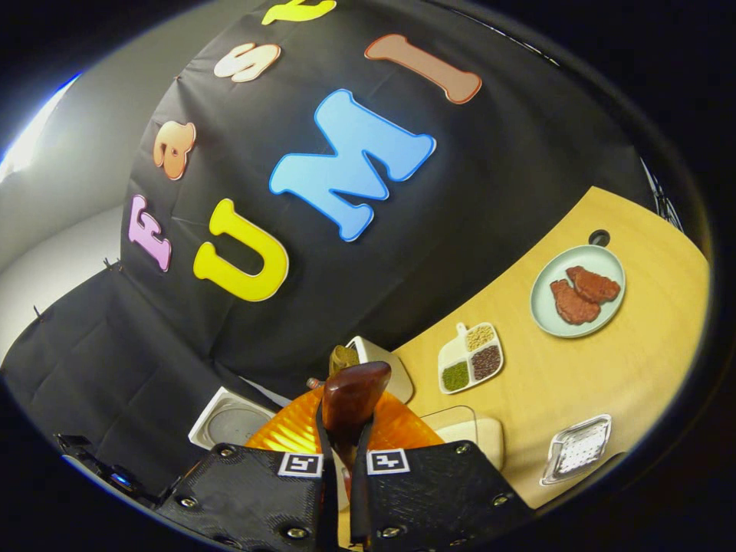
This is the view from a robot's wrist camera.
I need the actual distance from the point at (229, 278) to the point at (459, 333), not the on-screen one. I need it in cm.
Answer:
They're about 71 cm apart.
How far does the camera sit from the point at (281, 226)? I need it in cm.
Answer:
I'd say 63 cm.
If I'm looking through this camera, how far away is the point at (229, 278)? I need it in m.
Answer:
Around 0.72 m.
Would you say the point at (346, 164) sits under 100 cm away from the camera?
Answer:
yes
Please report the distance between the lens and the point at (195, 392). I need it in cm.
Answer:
Approximately 85 cm.
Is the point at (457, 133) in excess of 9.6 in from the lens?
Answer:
yes
